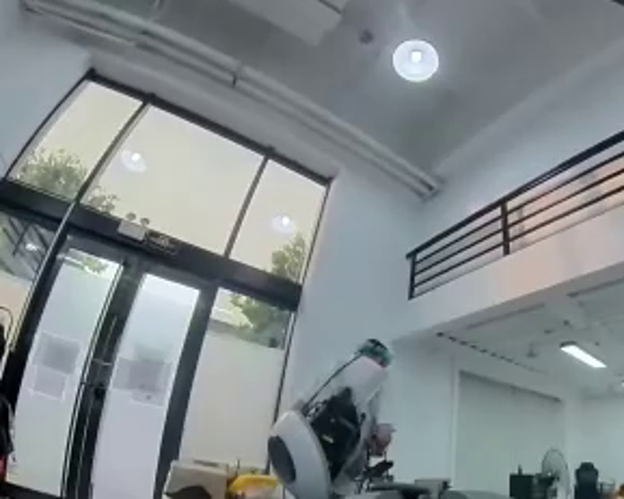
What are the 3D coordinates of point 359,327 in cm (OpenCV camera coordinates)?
(54.0, 91.8, 381.7)

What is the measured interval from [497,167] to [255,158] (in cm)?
315.8

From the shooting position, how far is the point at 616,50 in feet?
7.99

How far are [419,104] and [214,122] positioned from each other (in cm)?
296.8

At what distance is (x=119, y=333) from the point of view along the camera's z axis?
124.06 inches

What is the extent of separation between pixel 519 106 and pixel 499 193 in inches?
46.66

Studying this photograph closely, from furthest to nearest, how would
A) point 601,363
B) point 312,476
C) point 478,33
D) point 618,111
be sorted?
point 478,33 > point 601,363 > point 618,111 > point 312,476

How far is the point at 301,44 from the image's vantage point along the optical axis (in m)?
4.72

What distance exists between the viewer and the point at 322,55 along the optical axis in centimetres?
476.6

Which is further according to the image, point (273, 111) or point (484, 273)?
point (273, 111)

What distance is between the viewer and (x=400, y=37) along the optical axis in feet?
13.90

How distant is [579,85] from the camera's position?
2.91 metres

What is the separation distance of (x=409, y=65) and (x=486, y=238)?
89.54 inches

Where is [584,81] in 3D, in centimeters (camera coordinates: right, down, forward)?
(289.2, -220.1, 287.2)

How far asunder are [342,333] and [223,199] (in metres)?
2.16

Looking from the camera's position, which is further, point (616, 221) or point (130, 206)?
point (130, 206)

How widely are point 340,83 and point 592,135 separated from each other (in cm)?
368.1

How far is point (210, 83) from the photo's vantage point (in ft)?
14.40

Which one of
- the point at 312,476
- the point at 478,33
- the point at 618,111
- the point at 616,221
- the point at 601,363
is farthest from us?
the point at 478,33

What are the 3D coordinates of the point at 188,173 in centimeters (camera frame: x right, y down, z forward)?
(-150.5, -93.5, 420.4)

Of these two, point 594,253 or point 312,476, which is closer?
point 312,476

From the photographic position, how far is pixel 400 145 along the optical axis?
5.24m

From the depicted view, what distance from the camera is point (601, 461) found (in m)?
3.85
